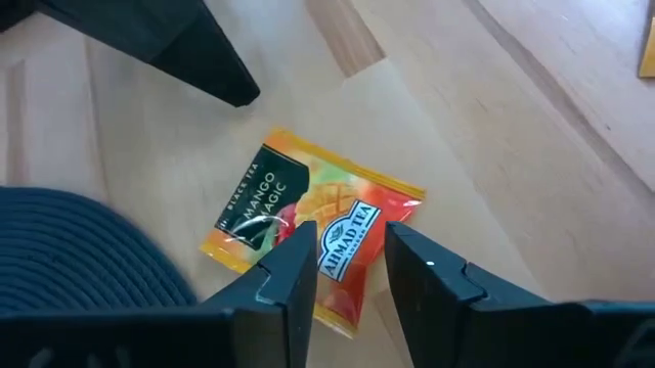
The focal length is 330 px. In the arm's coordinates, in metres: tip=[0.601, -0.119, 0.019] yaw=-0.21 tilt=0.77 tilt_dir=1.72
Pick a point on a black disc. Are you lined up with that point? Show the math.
Black disc: at (71, 260)
Going straight down, the gripper lands at: (366, 244)
Offset right in the picture ≈ -0.143 m
Offset up in the picture ≈ -0.001 m
Picture right, in the arm's axes = (cos(yaw), sin(yaw)) = (cos(-0.21), sin(-0.21)) = (0.978, -0.208)
Picture up, in the arm's axes = (-sin(yaw), cos(yaw)) = (0.208, 0.978)
Move = offset right × picture right + offset up × picture up = -0.143 × (0.978, -0.208) + (-0.001) × (0.208, 0.978) = (-0.140, 0.029) m
New position = tip + move = (0.601, -0.119) + (-0.140, 0.029) = (0.461, -0.090) m
Distance to move = √((-0.140)² + 0.029²) = 0.143 m
Lined up (within 0.02 m)? 0.143 ≥ 0.02, so no
